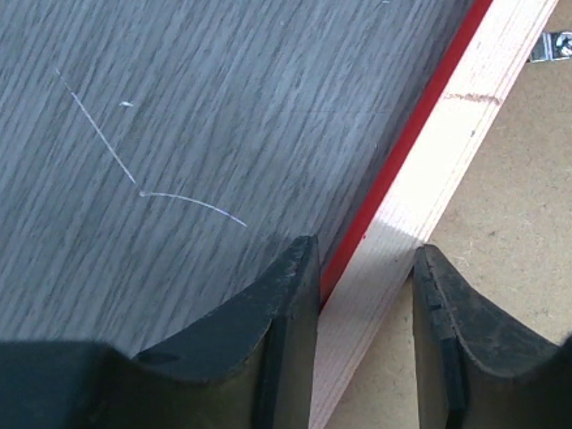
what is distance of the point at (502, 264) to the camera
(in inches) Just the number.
6.0

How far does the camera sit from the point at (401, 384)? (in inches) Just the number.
6.2

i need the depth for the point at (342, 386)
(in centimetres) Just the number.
14.6

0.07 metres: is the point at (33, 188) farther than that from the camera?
yes

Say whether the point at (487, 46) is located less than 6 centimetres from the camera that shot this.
no

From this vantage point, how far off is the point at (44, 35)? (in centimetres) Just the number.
14.9

